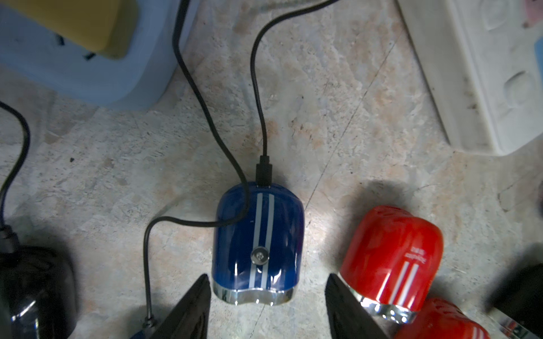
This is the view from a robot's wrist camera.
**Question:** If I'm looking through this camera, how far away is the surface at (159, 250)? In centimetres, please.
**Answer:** 13.6 centimetres.

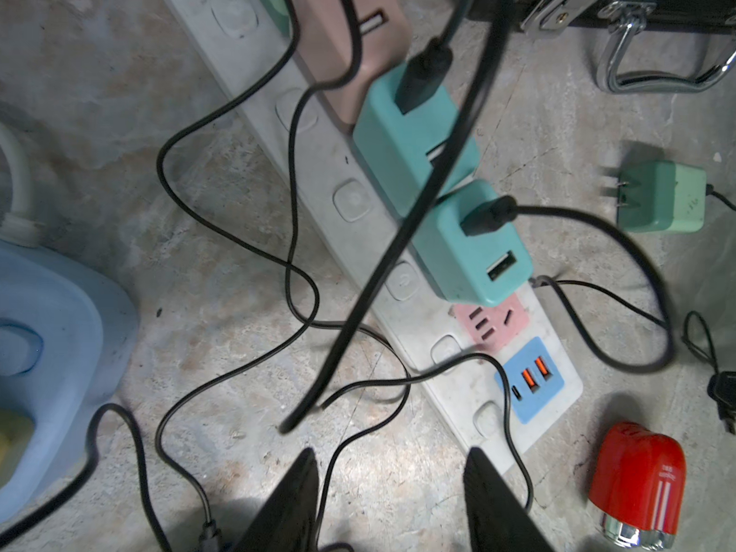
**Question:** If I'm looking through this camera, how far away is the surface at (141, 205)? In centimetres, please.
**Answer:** 15.8 centimetres.

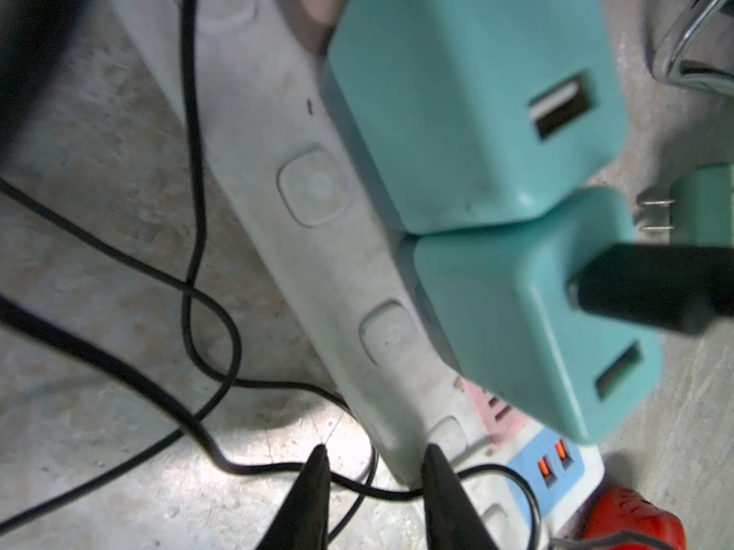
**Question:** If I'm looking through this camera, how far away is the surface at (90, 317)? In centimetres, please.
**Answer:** 8.9 centimetres.

